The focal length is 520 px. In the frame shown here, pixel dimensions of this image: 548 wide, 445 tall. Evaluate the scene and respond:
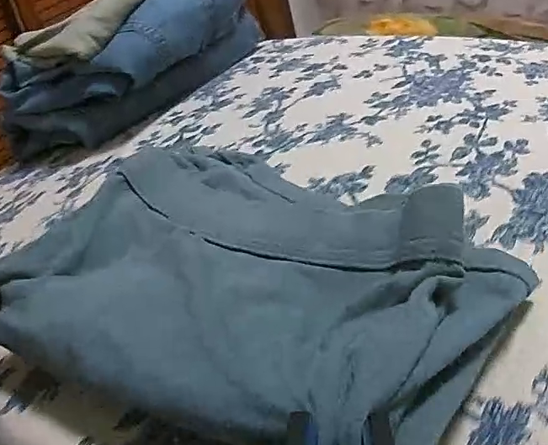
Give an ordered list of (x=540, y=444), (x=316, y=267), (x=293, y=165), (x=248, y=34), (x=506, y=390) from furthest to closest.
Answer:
1. (x=248, y=34)
2. (x=293, y=165)
3. (x=316, y=267)
4. (x=506, y=390)
5. (x=540, y=444)

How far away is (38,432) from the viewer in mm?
200

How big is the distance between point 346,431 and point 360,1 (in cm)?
237.6

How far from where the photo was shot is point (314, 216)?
23.3 centimetres

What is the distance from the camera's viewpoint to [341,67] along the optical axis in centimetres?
45.4

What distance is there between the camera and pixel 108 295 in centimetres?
20.4

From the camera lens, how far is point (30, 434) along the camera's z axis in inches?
7.86

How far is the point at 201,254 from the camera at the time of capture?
21.6 centimetres

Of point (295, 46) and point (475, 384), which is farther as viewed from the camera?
point (295, 46)

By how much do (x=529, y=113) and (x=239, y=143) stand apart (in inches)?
7.97

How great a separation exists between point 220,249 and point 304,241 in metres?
0.036

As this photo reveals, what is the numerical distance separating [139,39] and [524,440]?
15.90 inches

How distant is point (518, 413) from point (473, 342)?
29 mm

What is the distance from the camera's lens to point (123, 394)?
172 millimetres

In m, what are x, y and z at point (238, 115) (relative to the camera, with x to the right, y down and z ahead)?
(-0.029, -0.087, 0.417)

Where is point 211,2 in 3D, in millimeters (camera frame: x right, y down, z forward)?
(-63, -212, 467)

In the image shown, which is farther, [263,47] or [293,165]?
[263,47]

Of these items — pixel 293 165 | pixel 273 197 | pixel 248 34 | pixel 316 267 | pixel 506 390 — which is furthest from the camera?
pixel 248 34

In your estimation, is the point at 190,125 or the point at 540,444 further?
the point at 190,125

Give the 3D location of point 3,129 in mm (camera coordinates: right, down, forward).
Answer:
(-278, -103, 481)

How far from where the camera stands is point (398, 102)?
14.48 inches

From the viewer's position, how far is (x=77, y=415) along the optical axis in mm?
201

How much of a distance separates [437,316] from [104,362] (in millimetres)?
119
